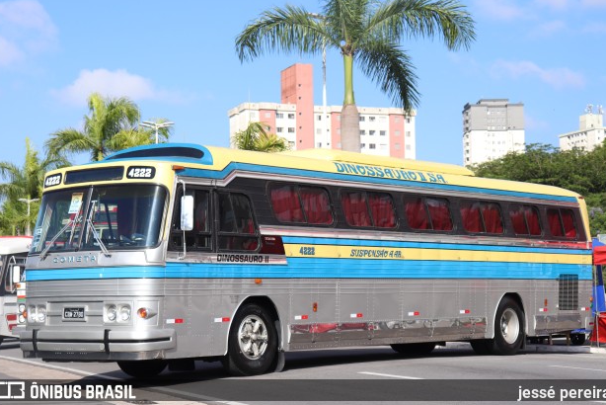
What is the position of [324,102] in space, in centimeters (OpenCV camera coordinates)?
(96, -455, 4637)

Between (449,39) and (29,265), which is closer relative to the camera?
(29,265)

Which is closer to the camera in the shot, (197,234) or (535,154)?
(197,234)

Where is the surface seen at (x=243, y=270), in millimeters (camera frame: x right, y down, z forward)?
(-884, 1000, 15127)

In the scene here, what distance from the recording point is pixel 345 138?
25.6m

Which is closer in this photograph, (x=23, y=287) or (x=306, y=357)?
(x=306, y=357)

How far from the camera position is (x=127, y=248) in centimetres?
1366

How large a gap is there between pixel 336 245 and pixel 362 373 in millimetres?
2531

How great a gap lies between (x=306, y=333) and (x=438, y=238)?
421cm

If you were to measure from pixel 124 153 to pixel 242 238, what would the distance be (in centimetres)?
233

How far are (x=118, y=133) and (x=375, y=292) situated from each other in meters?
28.6

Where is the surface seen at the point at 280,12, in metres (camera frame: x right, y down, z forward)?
(-0.57, -4.90, 26.35)

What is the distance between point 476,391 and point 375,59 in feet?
50.0

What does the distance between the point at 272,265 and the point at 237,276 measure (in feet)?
2.68

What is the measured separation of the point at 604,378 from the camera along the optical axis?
48.5 feet

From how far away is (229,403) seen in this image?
11.7 metres

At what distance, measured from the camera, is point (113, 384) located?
573 inches

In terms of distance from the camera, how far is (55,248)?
565 inches

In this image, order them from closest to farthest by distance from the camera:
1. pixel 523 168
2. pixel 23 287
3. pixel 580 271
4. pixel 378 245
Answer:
pixel 378 245 → pixel 580 271 → pixel 23 287 → pixel 523 168

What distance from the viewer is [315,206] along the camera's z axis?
16.6 m

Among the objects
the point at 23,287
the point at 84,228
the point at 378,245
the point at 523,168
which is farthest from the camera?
the point at 523,168

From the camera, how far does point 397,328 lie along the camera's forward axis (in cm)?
1815

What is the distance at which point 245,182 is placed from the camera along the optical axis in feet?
50.7
